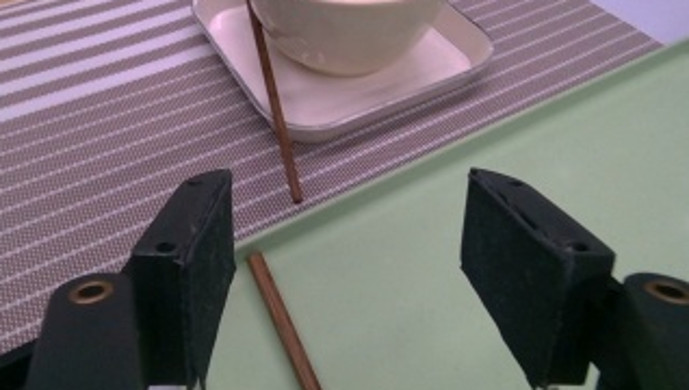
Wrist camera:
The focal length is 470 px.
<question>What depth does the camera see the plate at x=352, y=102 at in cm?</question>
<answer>Approximately 26.6 cm.</answer>
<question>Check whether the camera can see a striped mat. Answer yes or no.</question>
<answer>Yes</answer>
